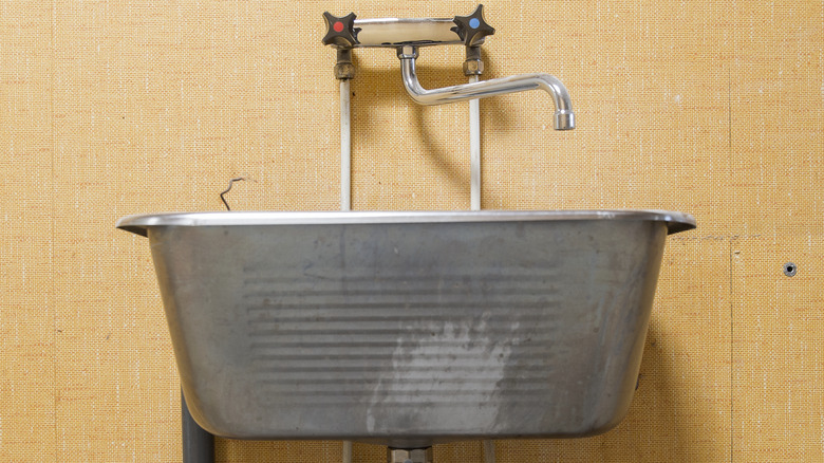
Question: How long is the sink rim in reality?
Answer: 0.553 meters

Question: Any idea how wide the vertical pipe located at (x=474, y=151) is?
Answer: 0.014 meters

Question: Tell me how long the chrome faucet is, end to end.
Answer: 0.315 meters

Question: What's the camera depth reading for the vertical pipe located at (x=474, y=151)?
Answer: 1.145 meters

